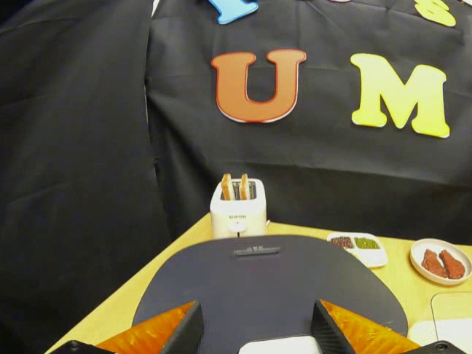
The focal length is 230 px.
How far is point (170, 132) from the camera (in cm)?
76.1
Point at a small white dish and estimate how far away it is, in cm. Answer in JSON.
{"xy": [360, 246], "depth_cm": 58.5}
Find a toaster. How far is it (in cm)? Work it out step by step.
Position in the image: (238, 208)
Opposite edges: (209, 209), (266, 205)
Apparent size = √((266 − 209)² + (209 − 205)²) = 57 px
Real size ≈ 12.0 cm
Depth = focal length × real size ÷ apparent size = 230 × 12.0 ÷ 57 = 48.4 cm
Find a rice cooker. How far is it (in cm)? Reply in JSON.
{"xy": [269, 297], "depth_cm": 17.0}
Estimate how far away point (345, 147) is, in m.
0.683
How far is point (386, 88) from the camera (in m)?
0.573
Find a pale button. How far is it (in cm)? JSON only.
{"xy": [280, 352], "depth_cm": 11.5}
